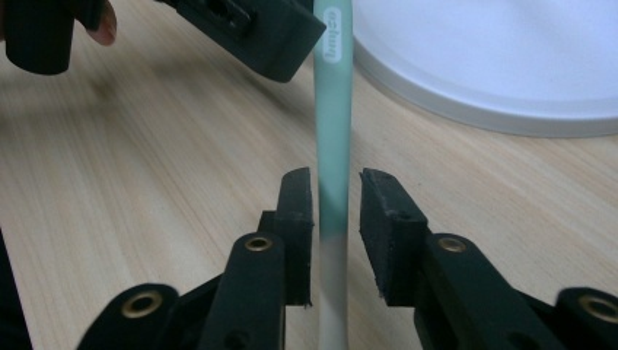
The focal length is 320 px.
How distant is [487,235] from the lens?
125 mm

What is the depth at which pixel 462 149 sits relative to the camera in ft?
0.476

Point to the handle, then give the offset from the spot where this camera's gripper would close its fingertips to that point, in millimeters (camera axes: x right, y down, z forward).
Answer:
(334, 131), offset (-1, -19, -21)

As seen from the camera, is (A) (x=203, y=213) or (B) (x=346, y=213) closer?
(B) (x=346, y=213)

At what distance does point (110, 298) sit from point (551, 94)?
8.31 inches

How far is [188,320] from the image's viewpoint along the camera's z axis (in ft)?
0.200

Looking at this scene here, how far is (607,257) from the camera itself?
11.6 cm

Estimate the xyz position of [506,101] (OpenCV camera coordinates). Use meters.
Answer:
(0.089, -0.033, 0.141)

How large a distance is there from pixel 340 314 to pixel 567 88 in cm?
14.3

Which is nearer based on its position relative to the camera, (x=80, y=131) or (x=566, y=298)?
(x=566, y=298)

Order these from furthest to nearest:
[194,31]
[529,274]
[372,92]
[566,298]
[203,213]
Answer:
[194,31], [372,92], [203,213], [529,274], [566,298]

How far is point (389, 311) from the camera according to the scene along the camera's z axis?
0.380 feet

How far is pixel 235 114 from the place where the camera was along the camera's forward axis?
17.2 centimetres

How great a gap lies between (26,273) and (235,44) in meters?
0.140

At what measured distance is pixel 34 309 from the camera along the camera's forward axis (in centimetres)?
13.2

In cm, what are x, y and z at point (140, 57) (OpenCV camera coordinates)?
(-11.0, -7.7, 20.7)

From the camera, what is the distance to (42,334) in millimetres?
127
